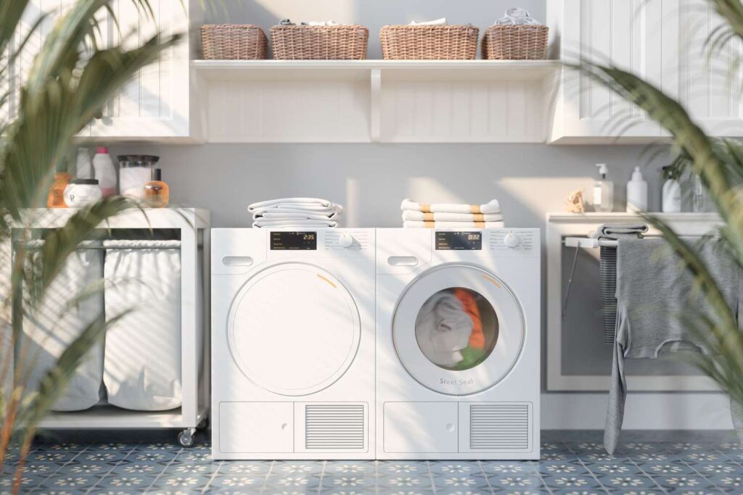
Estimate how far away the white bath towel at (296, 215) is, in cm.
257.2
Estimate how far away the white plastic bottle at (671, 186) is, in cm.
288.7
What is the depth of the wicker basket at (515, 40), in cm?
269.1
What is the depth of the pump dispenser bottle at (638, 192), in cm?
288.3
